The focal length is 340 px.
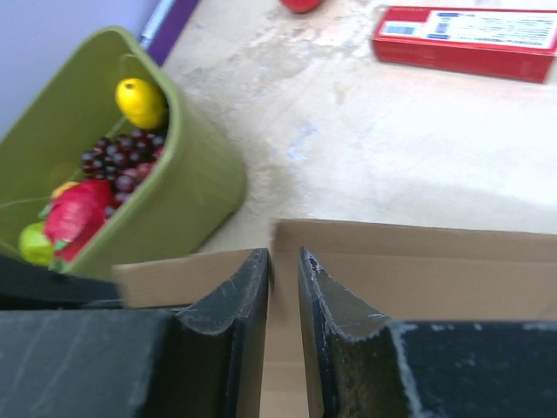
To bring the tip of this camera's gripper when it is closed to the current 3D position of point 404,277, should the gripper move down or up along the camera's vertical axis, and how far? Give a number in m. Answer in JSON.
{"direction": "down", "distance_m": 0.021}

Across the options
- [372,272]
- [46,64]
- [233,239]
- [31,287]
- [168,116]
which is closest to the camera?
[31,287]

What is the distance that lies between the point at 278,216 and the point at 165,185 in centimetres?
15.5

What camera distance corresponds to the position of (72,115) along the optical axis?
0.492 metres

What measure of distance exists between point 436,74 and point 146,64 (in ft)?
1.069

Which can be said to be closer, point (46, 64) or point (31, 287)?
point (31, 287)

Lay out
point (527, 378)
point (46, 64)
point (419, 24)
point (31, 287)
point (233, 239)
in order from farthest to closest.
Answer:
point (46, 64) → point (233, 239) → point (419, 24) → point (31, 287) → point (527, 378)

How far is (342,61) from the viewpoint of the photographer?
45.8 centimetres

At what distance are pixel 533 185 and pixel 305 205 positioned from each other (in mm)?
238

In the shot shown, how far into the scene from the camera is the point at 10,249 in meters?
0.520

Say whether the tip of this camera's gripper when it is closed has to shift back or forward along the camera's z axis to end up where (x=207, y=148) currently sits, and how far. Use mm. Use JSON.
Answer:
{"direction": "forward", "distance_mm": 223}

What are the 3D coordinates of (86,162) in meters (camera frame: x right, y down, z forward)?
(-0.308, -0.080, 0.525)

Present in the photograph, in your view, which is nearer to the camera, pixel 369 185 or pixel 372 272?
pixel 372 272

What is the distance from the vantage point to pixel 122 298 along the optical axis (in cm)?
16.6

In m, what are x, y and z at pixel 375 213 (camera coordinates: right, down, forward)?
(0.101, -0.001, 0.384)

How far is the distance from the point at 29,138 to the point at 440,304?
21.94 inches

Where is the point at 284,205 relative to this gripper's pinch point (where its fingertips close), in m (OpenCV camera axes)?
(0.000, -0.030, 0.289)

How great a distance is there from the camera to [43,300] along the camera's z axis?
0.148 m

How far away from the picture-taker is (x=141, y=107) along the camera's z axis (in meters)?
0.445

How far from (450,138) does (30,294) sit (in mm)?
385

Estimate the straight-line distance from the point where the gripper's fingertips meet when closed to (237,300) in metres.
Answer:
0.063

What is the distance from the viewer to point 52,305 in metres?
0.151

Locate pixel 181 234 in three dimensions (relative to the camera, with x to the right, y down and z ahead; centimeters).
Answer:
(-12.3, 2.4, 40.5)

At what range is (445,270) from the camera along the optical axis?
20.8 centimetres

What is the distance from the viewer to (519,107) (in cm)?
34.9

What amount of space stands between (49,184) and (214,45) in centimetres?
35.3

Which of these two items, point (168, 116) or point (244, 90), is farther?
point (244, 90)
